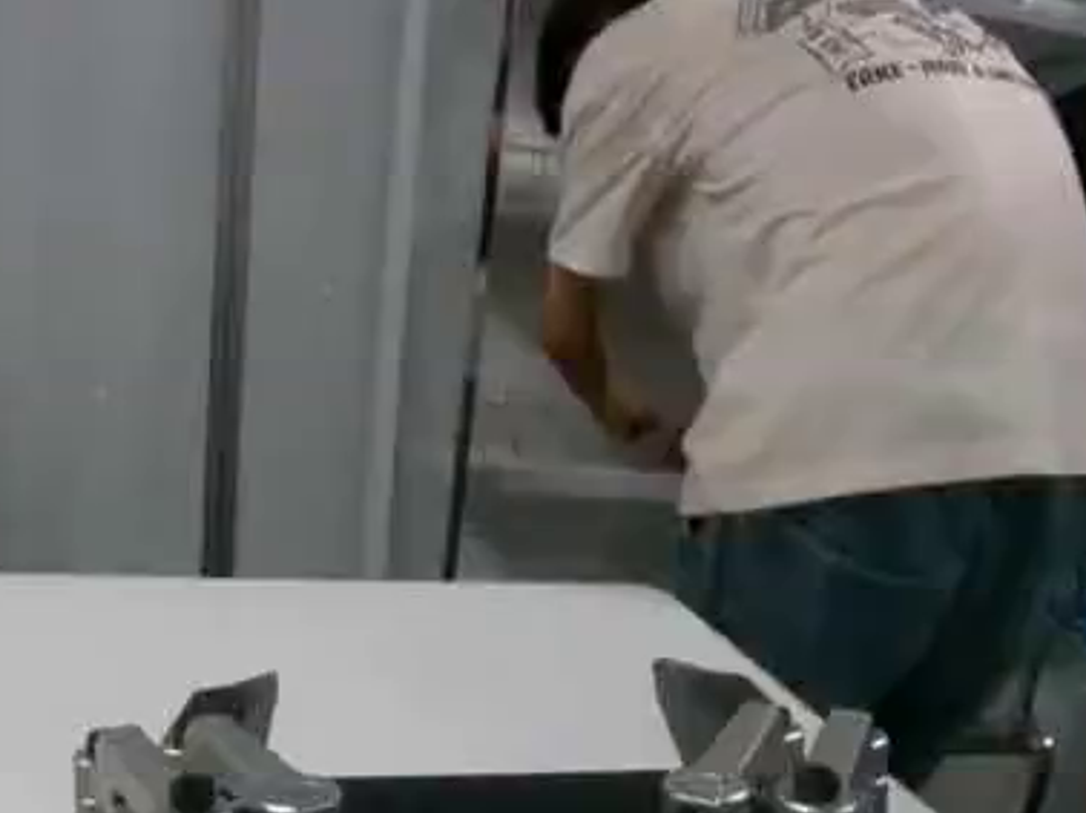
At full length, the sleeve measures close to eight inches.
From the viewpoint of this photo, the shirt seen at (814, 142) is twenty-nine inches away.
